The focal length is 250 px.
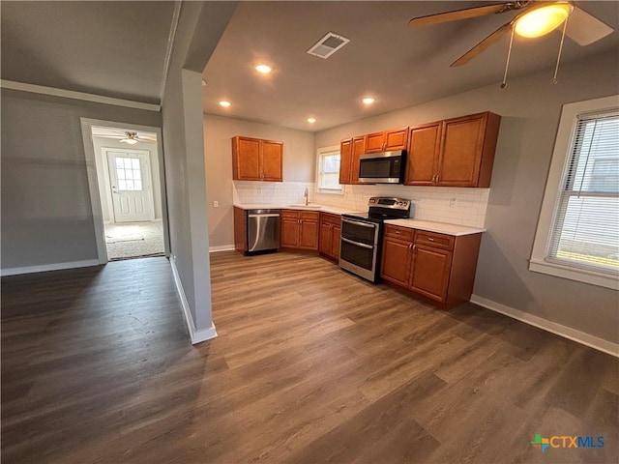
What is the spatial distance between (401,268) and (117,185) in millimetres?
7995

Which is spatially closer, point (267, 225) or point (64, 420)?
point (64, 420)

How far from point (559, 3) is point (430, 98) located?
2.12 m

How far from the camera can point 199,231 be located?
2.08 metres

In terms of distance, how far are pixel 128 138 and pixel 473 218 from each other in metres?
7.67

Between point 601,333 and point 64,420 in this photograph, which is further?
point 601,333

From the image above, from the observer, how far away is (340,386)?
1765 mm

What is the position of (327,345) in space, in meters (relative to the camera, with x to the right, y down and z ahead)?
(0.16, 0.99, 2.19)

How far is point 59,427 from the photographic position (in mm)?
1400

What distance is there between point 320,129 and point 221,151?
208cm

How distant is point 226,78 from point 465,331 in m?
3.68

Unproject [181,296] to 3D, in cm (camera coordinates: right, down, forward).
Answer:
(-149, 75, 292)

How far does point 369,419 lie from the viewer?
60.0 inches

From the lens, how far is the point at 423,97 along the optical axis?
3244 millimetres

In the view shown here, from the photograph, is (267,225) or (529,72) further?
(267,225)

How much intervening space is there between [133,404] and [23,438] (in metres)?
0.48

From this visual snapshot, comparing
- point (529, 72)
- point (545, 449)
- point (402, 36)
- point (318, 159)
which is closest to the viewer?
point (545, 449)

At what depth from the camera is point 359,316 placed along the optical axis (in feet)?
8.82

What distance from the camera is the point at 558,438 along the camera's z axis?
1455 mm

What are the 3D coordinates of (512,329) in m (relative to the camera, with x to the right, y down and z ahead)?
(2.04, 0.98, 2.54)

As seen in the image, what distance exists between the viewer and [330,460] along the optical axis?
1.29 metres

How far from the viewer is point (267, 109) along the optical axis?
4.00m

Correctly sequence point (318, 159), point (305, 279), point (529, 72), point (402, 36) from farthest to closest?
point (318, 159) > point (305, 279) > point (529, 72) > point (402, 36)
